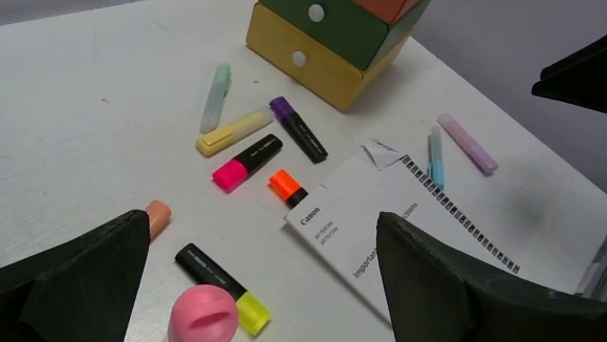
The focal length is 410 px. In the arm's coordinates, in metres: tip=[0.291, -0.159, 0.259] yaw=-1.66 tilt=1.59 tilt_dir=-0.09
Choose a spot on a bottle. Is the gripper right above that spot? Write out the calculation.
Bottle: at (204, 315)
Going straight down, the gripper lands at: (204, 338)
Offset right in the picture ≈ -0.002 m
Offset up in the picture ≈ 0.010 m
Picture right, in the arm's axes = (cos(yaw), sin(yaw)) = (cos(-1.66), sin(-1.66)) = (-0.089, -0.996)
Picture up, in the arm's axes = (-sin(yaw), cos(yaw)) = (0.996, -0.089)
Move = offset right × picture right + offset up × picture up = -0.002 × (-0.089, -0.996) + 0.010 × (0.996, -0.089) = (0.010, 0.001) m
Target = tip + move = (0.291, -0.159) + (0.010, 0.001) = (0.301, -0.158) m
Length of the move = √(0.010² + 0.001²) = 0.010 m
Lined up (within 0.02 m)? 0.010 < 0.02, so yes
